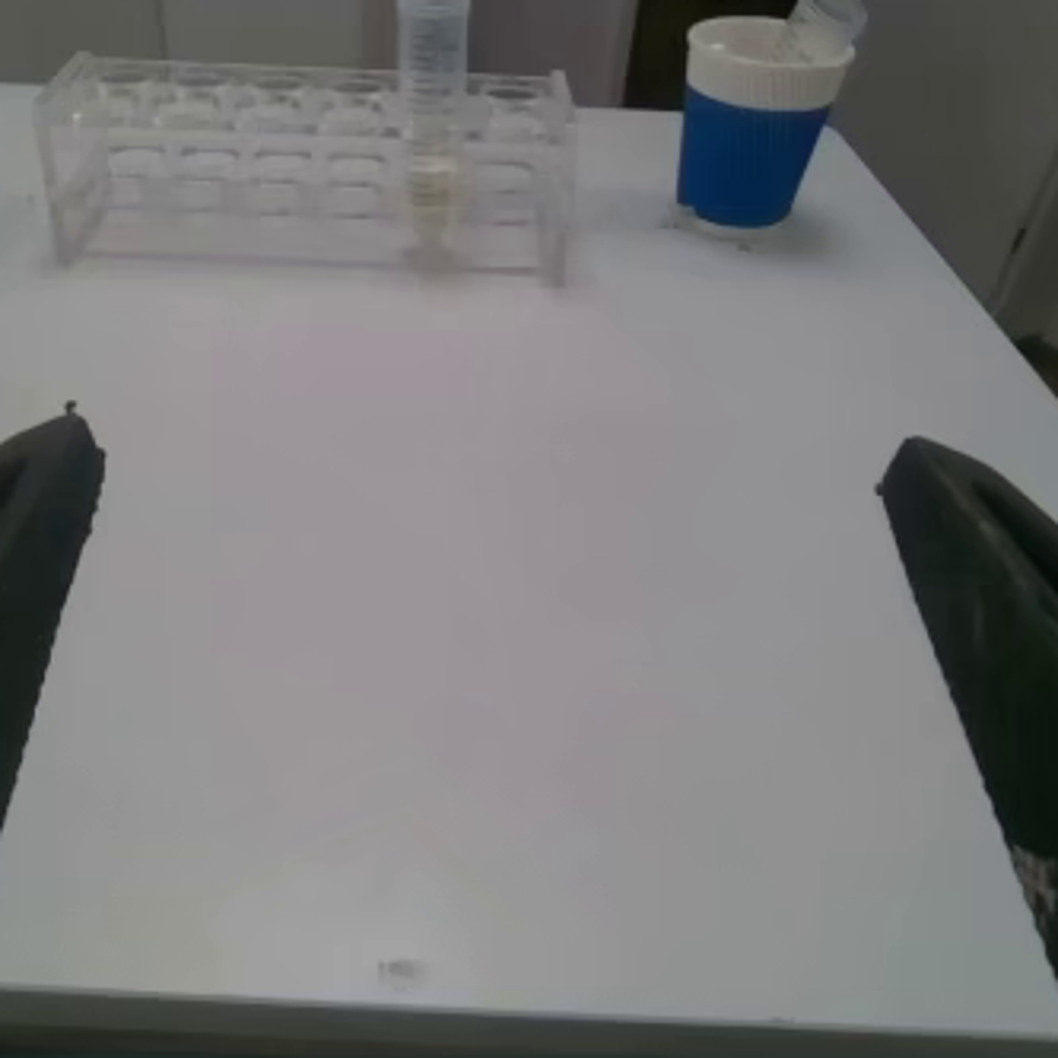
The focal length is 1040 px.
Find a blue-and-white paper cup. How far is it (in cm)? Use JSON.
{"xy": [764, 93], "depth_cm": 47.2}
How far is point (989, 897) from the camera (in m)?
0.249
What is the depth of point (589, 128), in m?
0.632
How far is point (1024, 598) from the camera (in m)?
0.090
